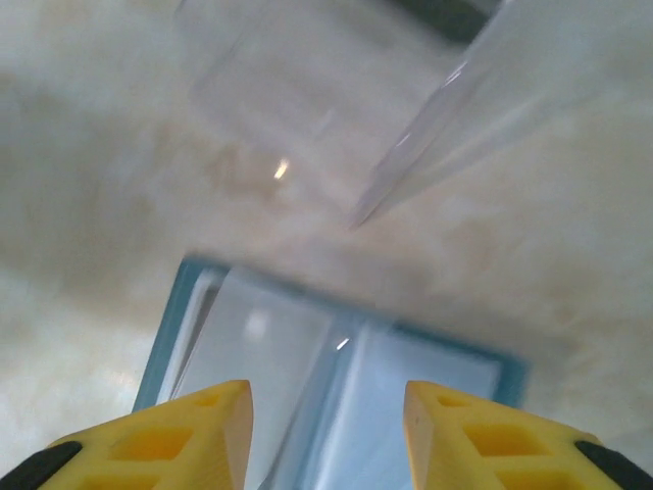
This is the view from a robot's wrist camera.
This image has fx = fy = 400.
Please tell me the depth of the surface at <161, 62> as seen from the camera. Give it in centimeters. 20.3cm.
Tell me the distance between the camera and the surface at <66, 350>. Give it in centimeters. 19.2cm.
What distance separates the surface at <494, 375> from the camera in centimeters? 16.5cm.
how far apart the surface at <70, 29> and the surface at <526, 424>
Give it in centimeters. 26.5cm.
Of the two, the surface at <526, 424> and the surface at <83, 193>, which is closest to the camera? The surface at <526, 424>.
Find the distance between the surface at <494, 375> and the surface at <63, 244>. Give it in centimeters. 21.0cm.
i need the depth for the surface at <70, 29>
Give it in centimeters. 21.0cm.
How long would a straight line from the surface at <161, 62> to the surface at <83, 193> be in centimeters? 7.7cm.
